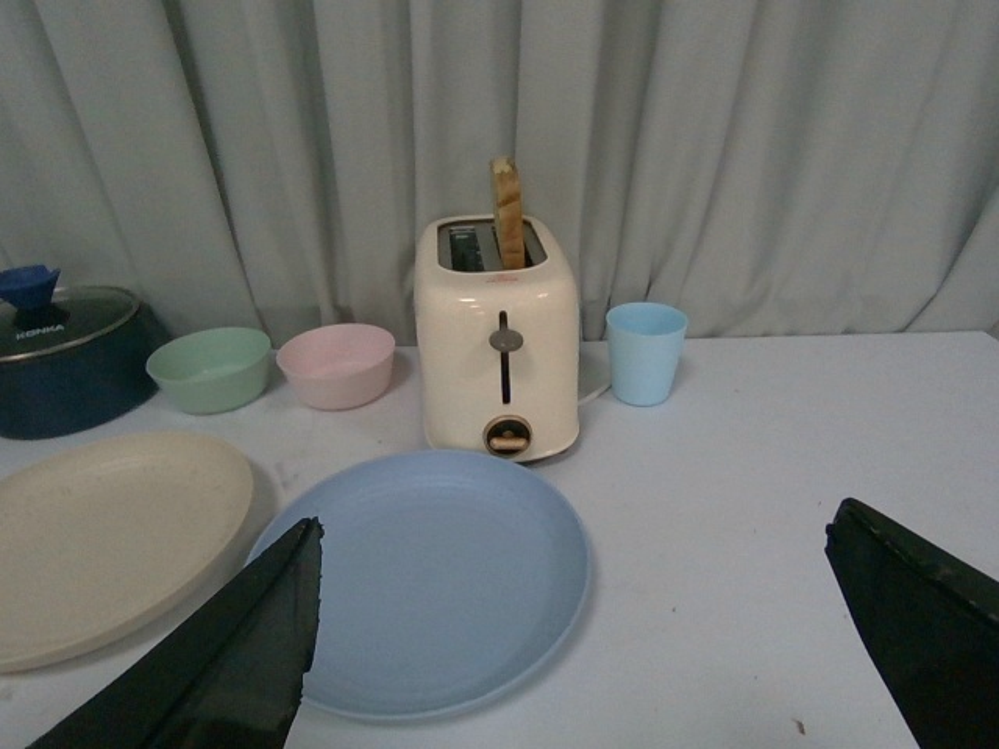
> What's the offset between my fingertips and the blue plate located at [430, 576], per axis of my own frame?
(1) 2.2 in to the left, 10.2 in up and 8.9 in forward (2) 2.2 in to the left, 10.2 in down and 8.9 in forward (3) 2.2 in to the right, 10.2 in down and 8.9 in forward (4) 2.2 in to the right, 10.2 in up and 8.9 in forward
(2)
